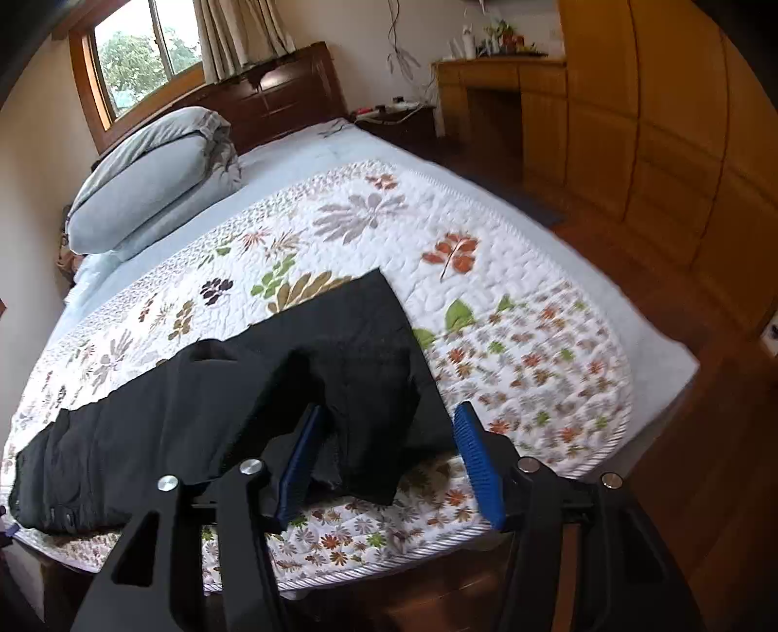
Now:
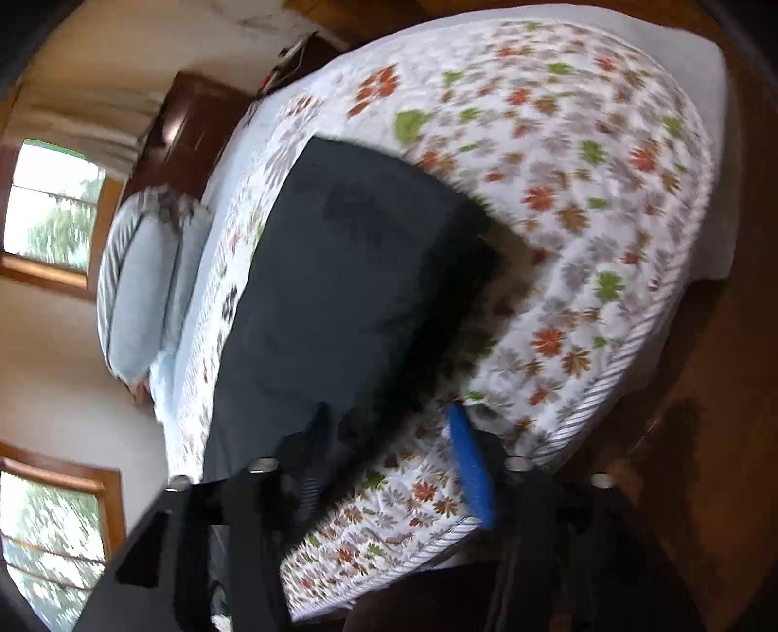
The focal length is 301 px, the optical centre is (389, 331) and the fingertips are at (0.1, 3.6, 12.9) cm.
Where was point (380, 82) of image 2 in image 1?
[459, 249]
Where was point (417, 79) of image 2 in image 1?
[485, 280]
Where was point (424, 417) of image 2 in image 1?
[358, 500]
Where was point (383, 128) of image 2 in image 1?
[442, 301]
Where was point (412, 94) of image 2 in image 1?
[475, 292]
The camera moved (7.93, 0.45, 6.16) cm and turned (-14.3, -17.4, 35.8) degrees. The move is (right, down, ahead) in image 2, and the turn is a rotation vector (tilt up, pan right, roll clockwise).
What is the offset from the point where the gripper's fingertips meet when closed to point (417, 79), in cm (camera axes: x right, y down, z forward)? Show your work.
In image 1: (485, 280)
Lens distortion: large, but it mostly cancels out here
With the camera's turn undone = (485, 280) rotated by (14.3, 17.4, -35.8) degrees = (520, 95)
Disparity in x = 520 - 417 = 103 px
Pixels from centre = 520 - 389 = 131 px
Depth = (focal length * move right - pixels from centre * move ahead) / disparity = (301 * 7.93 - 131 * 6.16) / 103 = (2386.93 - 806.96) / 103 = 1579.97 / 103 = 15.3 cm
Right of the camera ≈ 1.9 cm
Down from the camera ≈ -17.4 cm
Offset = (right, down, depth) - fingertips = (1.9, -17.4, 15.3) - (0.1, 3.6, 12.9) = (1.8, -21.0, 2.4) cm
Between the fingers? no
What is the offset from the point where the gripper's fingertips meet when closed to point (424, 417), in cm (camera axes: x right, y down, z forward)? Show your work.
In image 1: (358, 500)
Lens distortion: too large to triangulate
Depth ≈ 14.3 cm
Right of the camera = (x - centre x) * depth / focal length = (424 - 389) * 14.3 / 301 = 1.7 cm
Down from the camera = (y - centre y) * depth / focal length = (417 - 331) * 14.3 / 301 = 4.1 cm
Offset = (right, down, depth) - fingertips = (1.7, 4.1, 14.3) - (0.1, 3.6, 12.9) = (1.6, 0.5, 1.4) cm
Between the fingers? maybe
